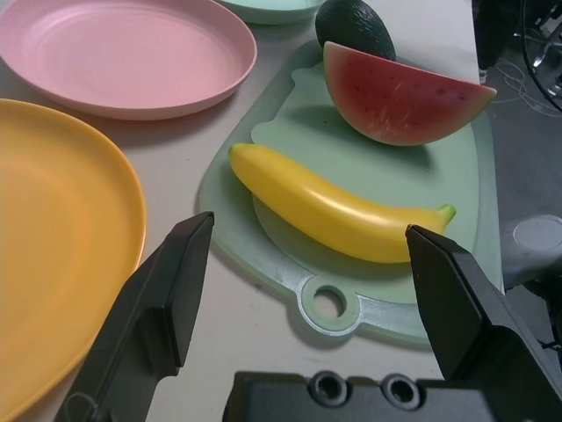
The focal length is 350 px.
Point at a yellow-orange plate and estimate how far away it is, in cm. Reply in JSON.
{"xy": [73, 210], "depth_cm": 20.9}
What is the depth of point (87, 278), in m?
0.185
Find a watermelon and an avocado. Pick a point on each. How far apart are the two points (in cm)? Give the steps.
Watermelon: at (399, 105), depth ≈ 28.6 cm
Avocado: at (346, 22), depth ≈ 33.5 cm
Gap across the image ≈ 10.2 cm
Depth gap = 33.5 - 28.6 = 4.9 cm
Distance = √(gap across the image² + depth gap²) = √(10.2² + 4.9²) = 11.3 cm
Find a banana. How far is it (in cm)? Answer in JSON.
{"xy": [363, 229], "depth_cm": 21.0}
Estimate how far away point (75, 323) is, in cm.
16.8
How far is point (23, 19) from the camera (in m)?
0.281
